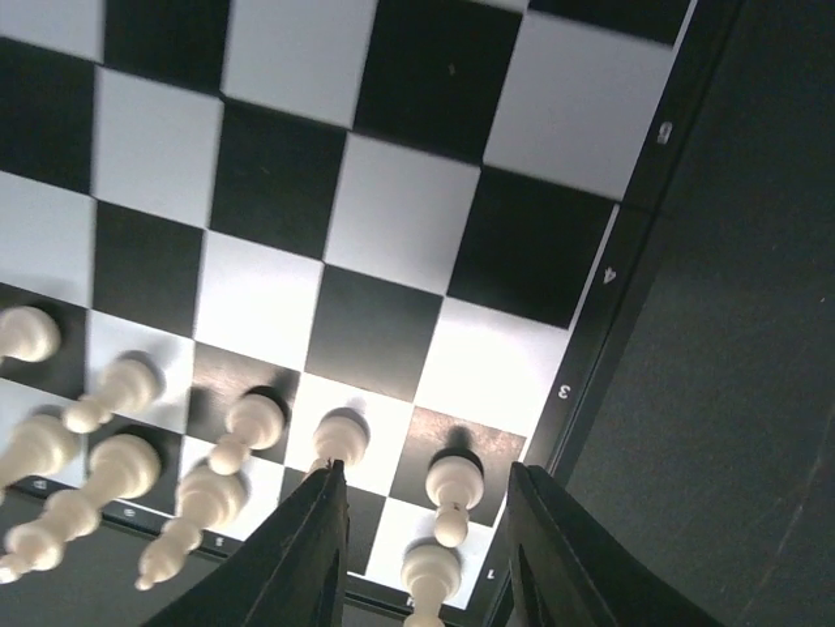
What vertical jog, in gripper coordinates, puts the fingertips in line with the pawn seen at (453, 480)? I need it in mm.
The gripper's vertical error to the pawn seen at (453, 480), expressed in its own frame, is 30 millimetres down.
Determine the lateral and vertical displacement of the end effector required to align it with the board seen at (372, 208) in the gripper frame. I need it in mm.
The in-plane displacement from the gripper axis to the board seen at (372, 208) amounts to 13 millimetres left and 41 millimetres up.
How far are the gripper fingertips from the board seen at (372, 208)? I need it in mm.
From the end effector fingertips to the board seen at (372, 208) it is 66 millimetres.
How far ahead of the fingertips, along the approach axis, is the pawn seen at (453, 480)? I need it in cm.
Along where the gripper points, the separation between its tips and the pawn seen at (453, 480) is 3.4 centimetres.
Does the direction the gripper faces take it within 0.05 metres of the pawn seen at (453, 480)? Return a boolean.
True
